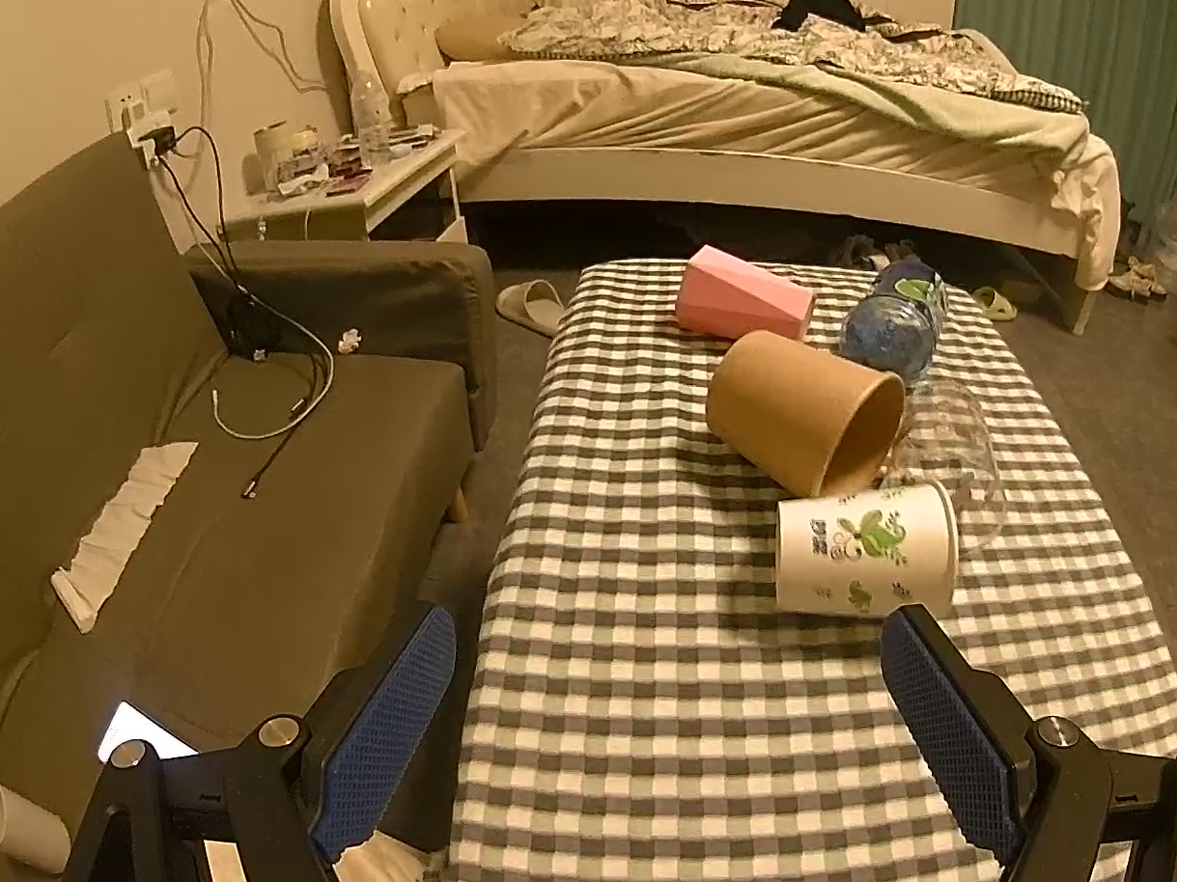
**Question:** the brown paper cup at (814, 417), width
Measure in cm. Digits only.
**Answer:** 7.5

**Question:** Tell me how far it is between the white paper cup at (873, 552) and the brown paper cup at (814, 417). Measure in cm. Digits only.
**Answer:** 7.6

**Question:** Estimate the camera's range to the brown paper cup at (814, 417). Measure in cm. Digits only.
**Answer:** 29.0

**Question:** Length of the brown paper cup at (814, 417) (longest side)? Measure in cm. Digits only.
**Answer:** 11.2

